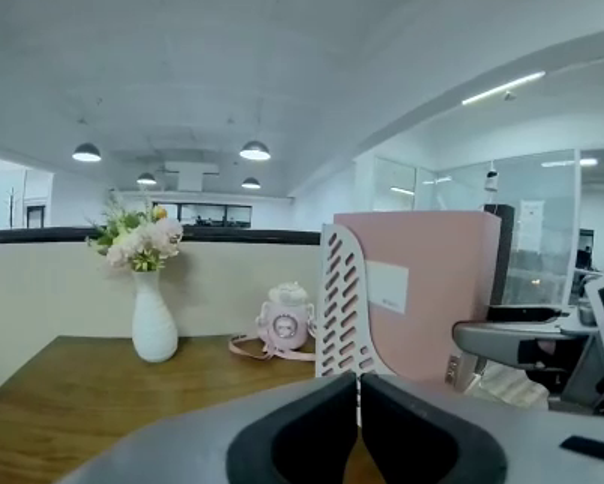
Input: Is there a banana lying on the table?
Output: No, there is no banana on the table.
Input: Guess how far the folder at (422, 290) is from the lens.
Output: 0.20 meters
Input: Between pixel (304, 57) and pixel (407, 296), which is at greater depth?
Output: pixel (304, 57)
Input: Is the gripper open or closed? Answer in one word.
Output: Closed
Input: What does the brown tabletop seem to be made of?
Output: Wood or wood-look laminate
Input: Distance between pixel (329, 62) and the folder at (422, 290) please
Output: 3.39 meters
